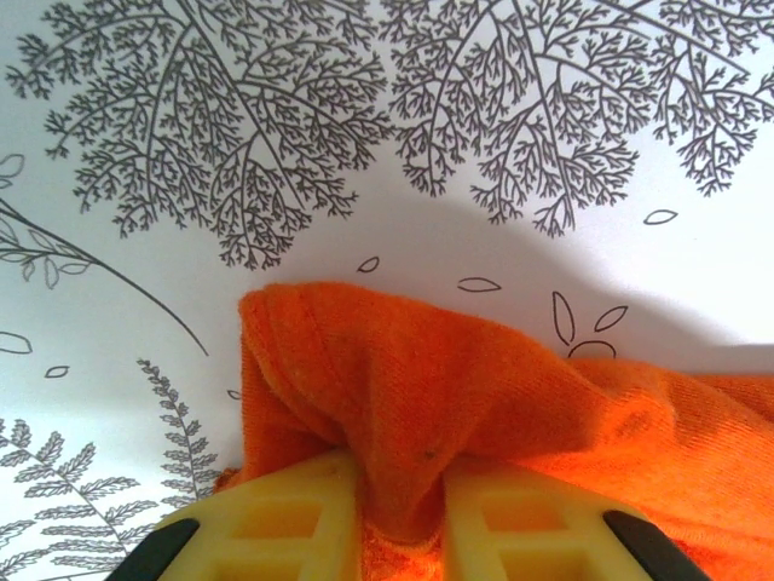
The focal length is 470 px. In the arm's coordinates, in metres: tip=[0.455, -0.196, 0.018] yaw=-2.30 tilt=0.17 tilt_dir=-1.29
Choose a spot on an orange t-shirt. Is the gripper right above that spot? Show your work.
Orange t-shirt: pixel (484, 401)
Spot straight below the gripper: (400, 463)
Offset right in the image ≈ 0.013 m
Offset up in the image ≈ 0.020 m
Image right, in the arm's axes = (cos(yaw), sin(yaw)) = (cos(-2.30), sin(-2.30)) = (-0.666, -0.746)
Image up, in the arm's axes = (-sin(yaw), cos(yaw)) = (0.746, -0.666)
Move = offset right * image right + offset up * image up = 0.013 * (-0.666, -0.746) + 0.020 * (0.746, -0.666) = (0.006, -0.023) m
Goal = tip + move = (0.455, -0.196) + (0.006, -0.023) = (0.461, -0.219) m
Distance to move = sqrt(0.006^2 + (-0.023)^2) = 0.024 m
Lined up (within 0.02 m)? 0.024 >= 0.02, so no
